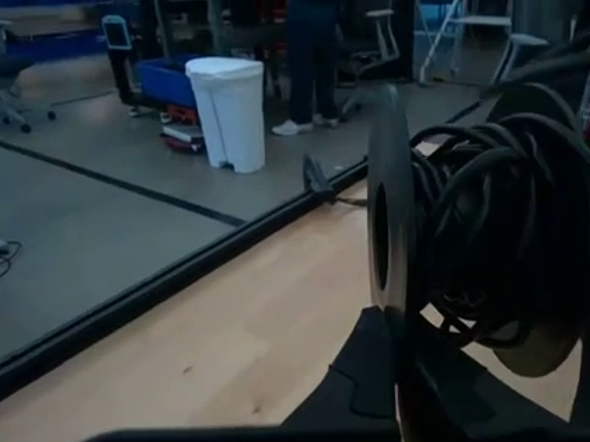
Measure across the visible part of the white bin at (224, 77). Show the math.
Physical span ≈ 38.3 cm
Opposite edges: (199, 116), (262, 114)
Span in pixels = √((262 - 199)² + (116 - 114)²) = 63 px
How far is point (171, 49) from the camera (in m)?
3.342
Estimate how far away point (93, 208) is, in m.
2.429
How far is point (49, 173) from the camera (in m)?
2.875
